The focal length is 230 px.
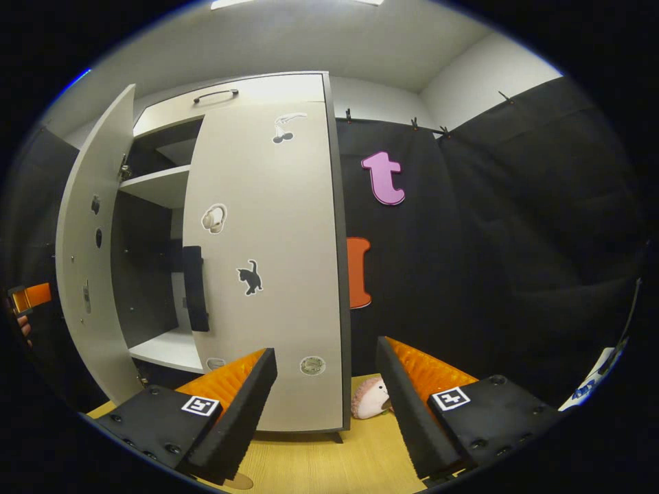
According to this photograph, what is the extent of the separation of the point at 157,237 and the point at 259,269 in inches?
18.18

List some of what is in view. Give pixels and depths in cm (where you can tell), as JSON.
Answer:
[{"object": "cabinet", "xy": [154, 227], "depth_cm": 48.9}, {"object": "table", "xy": [318, 460]}, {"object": "shelves", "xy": [167, 350], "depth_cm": 36.0}]

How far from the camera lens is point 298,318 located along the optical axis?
309 millimetres

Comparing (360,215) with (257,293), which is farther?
(360,215)

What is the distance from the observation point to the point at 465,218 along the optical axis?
0.836m

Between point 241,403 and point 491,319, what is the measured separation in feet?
3.223

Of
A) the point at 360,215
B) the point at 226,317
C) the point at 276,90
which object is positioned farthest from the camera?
the point at 360,215

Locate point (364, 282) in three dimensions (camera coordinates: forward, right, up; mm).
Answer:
(877, 142, -163)

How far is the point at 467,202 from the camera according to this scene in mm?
816

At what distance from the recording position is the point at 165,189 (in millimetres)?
399

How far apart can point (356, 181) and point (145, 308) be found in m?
0.918

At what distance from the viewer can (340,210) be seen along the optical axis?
0.337 m

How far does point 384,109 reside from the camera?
4.475 ft

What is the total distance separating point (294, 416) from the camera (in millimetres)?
298

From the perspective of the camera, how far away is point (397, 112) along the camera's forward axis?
1.383 meters

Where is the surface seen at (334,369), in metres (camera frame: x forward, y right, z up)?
(0.313, 0.011, -0.231)

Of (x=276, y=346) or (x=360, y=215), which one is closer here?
(x=276, y=346)

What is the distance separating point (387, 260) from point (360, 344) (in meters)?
0.435
